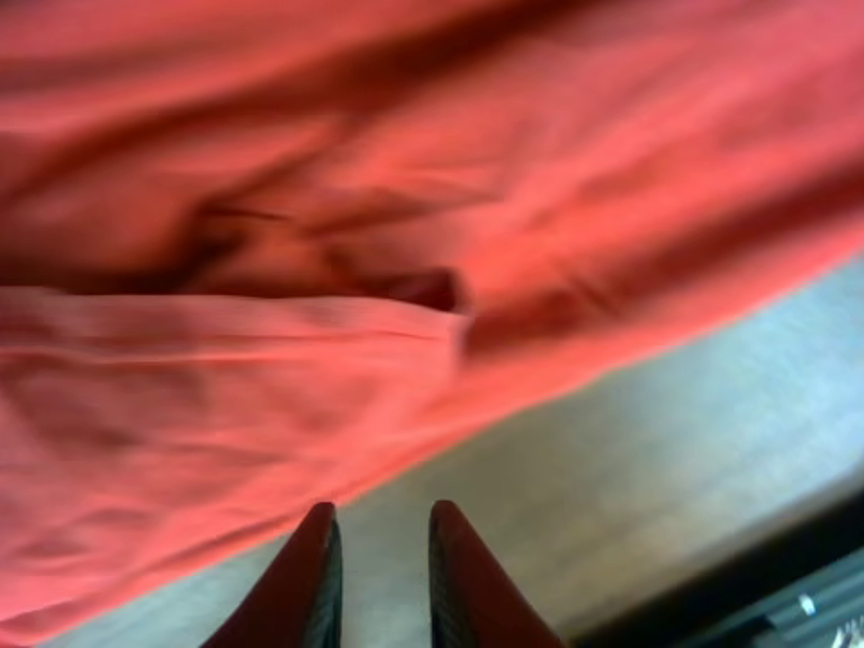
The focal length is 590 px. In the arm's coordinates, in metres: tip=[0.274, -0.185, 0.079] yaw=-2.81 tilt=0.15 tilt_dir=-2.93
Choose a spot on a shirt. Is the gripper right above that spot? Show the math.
Shirt: at (173, 270)
Going straight down, the gripper lands at: (352, 350)
Offset right in the image ≈ -0.041 m
Offset up in the image ≈ 0.022 m
Image right, in the arm's axes = (cos(yaw), sin(yaw)) = (cos(-2.81), sin(-2.81)) = (-0.946, -0.326)
Image up, in the arm's axes = (-sin(yaw), cos(yaw)) = (0.326, -0.946)
Move = offset right * image right + offset up * image up = -0.041 * (-0.946, -0.326) + 0.022 * (0.326, -0.946) = (0.046, -0.007) m
Target = tip + move = (0.274, -0.185) + (0.046, -0.007) = (0.320, -0.192) m
Distance to move = sqrt(0.046^2 + (-0.007)^2) = 0.047 m
Lined up (within 0.02 m)? 0.047 >= 0.02, so no
